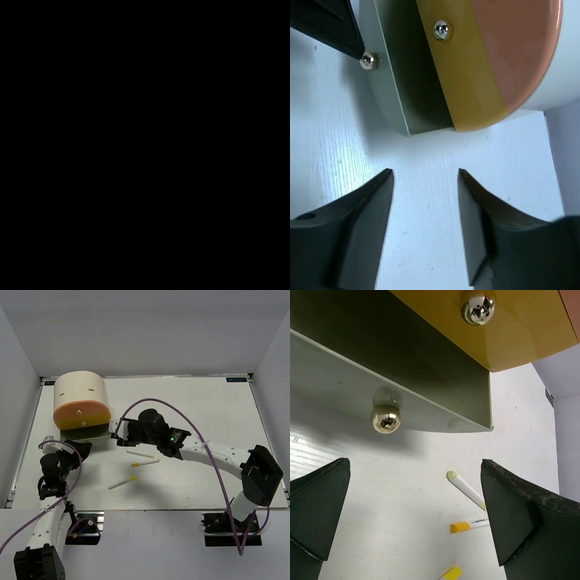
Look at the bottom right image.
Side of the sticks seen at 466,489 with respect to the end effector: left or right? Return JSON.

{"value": "right"}

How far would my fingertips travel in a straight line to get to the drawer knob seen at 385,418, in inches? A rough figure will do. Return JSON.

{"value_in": 2}

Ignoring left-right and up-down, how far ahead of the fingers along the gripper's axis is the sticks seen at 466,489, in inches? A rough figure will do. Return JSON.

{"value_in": 3}

